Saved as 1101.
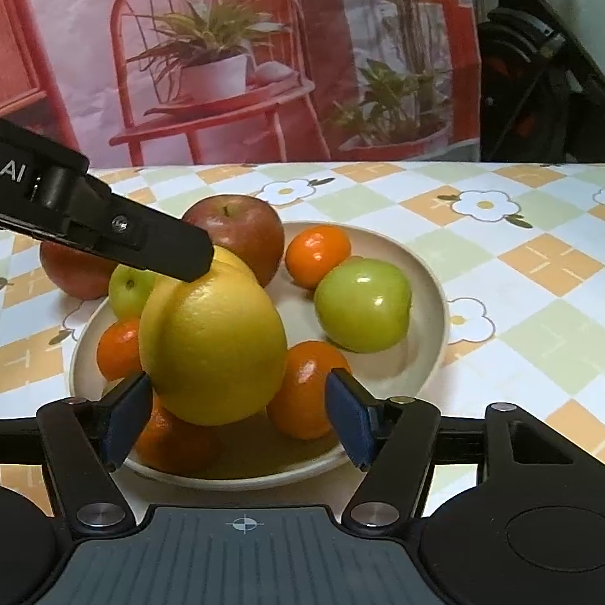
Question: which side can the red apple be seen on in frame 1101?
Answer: Left.

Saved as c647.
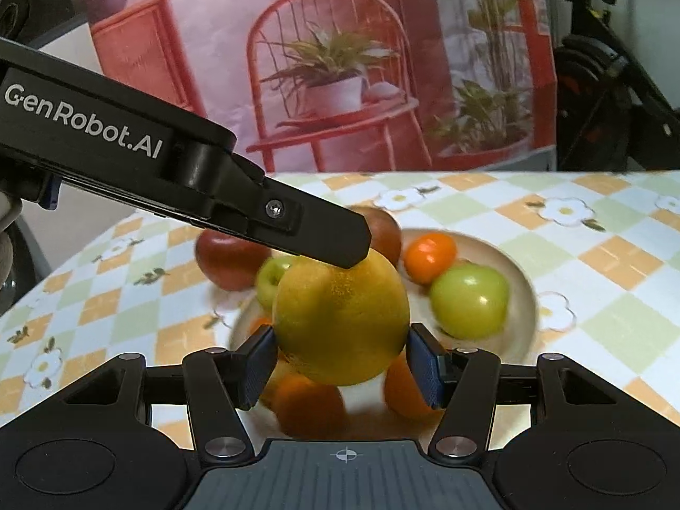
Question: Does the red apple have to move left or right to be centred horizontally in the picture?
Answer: Right.

